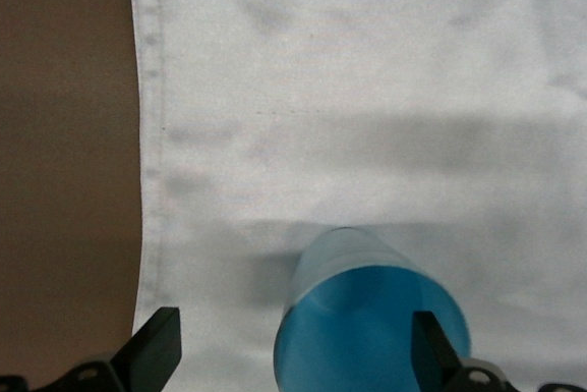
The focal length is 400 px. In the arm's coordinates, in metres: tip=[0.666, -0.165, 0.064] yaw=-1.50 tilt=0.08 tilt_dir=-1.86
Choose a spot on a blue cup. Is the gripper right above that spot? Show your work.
Blue cup: at (342, 352)
Where the gripper would land: (295, 300)
Gap right in the image ≈ 0.022 m
Gap up in the image ≈ -0.029 m
Image right, in the arm's axes = (cos(yaw), sin(yaw)) = (cos(-1.50), sin(-1.50)) = (0.071, -0.997)
Image up, in the arm's axes = (-sin(yaw), cos(yaw)) = (0.997, 0.071)
Move = gap right * image right + gap up * image up = 0.022 * (0.071, -0.997) + (-0.029) * (0.997, 0.071) = (-0.027, -0.024) m
Target = tip + move = (0.666, -0.165) + (-0.027, -0.024) = (0.639, -0.189) m
Distance to move = sqrt((-0.027)^2 + (-0.024)^2) = 0.036 m
Lined up (within 0.02 m)? 0.036 >= 0.02, so no
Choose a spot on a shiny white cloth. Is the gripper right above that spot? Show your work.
Shiny white cloth: at (427, 89)
Where the gripper would land: (295, 300)
Gap right in the image ≈ 0.076 m
Gap up in the image ≈ 0.104 m
Image right, in the arm's axes = (cos(yaw), sin(yaw)) = (cos(-1.50), sin(-1.50)) = (0.071, -0.997)
Image up, in the arm's axes = (-sin(yaw), cos(yaw)) = (0.997, 0.071)
Move = gap right * image right + gap up * image up = 0.076 * (0.071, -0.997) + 0.104 * (0.997, 0.071) = (0.109, -0.068) m
Target = tip + move = (0.666, -0.165) + (0.109, -0.068) = (0.775, -0.233) m
Distance to move = sqrt(0.109^2 + (-0.068)^2) = 0.128 m
Lined up (within 0.02 m)? 0.128 >= 0.02, so no
